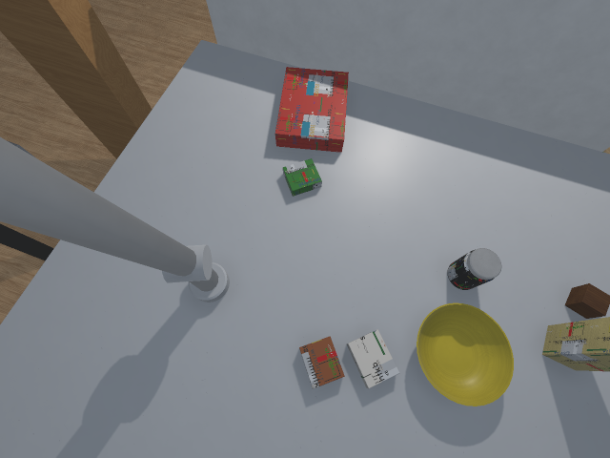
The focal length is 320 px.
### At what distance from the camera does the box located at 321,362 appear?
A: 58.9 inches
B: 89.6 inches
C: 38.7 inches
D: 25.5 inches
D

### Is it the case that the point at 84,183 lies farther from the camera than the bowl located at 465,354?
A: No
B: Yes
B

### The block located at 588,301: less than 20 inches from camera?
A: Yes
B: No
B

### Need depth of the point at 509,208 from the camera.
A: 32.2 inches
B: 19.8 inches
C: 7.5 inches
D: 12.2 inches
A

